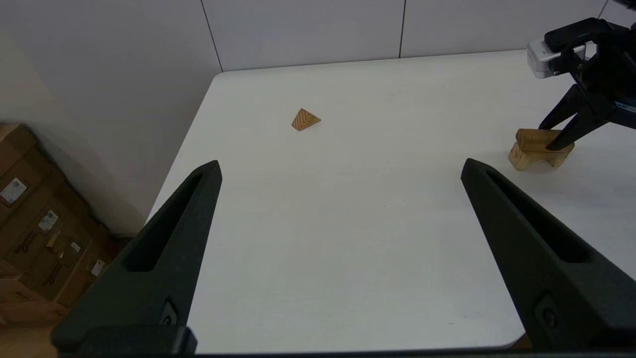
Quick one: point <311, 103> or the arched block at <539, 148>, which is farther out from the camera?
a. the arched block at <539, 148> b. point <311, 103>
b
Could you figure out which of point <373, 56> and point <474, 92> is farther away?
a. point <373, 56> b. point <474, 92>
a
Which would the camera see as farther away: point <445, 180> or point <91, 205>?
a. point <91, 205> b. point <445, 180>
a
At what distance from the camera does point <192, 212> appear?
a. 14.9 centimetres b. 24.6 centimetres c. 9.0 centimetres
c
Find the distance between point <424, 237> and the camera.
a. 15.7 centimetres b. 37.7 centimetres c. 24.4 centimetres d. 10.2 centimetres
b
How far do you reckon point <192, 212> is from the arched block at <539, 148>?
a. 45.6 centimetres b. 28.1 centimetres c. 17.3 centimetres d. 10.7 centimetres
a
